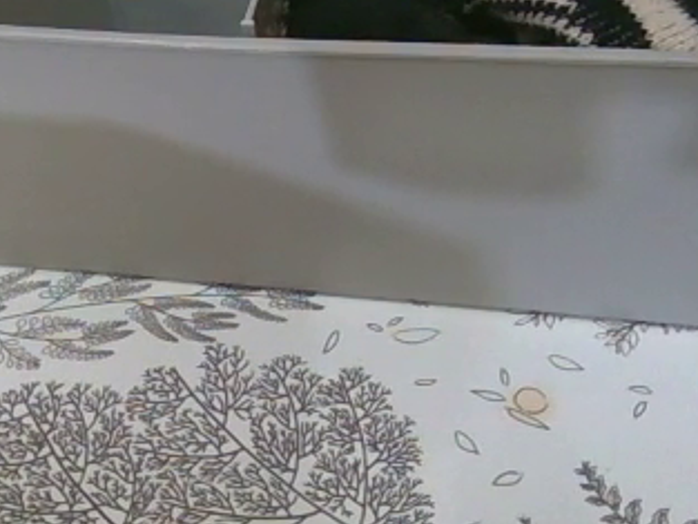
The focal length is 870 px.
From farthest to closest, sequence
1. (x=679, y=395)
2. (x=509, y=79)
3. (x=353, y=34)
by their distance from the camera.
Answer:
(x=679, y=395)
(x=353, y=34)
(x=509, y=79)

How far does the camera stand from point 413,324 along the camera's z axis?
220 millimetres

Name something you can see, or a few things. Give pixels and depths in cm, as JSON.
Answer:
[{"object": "grey divided tray", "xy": [353, 177], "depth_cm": 19.0}]

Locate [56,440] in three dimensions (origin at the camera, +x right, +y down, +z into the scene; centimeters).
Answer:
(-6.8, 4.1, 19.7)

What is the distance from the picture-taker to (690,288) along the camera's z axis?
0.21 metres

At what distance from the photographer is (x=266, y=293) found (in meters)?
0.23

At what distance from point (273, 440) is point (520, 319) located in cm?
7.0

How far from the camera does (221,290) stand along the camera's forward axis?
0.23 metres

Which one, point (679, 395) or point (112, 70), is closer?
point (112, 70)

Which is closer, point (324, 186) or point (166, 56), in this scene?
point (166, 56)

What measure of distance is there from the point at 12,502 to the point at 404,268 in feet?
0.34

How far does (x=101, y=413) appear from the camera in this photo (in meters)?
0.20

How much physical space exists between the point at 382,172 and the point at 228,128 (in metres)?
0.03

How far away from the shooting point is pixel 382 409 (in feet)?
0.67

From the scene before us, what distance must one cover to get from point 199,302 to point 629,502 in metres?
0.11

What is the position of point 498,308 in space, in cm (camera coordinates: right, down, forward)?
(3.7, 1.2, 22.2)

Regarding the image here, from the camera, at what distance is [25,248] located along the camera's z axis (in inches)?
8.93

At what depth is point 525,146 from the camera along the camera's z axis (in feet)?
0.58
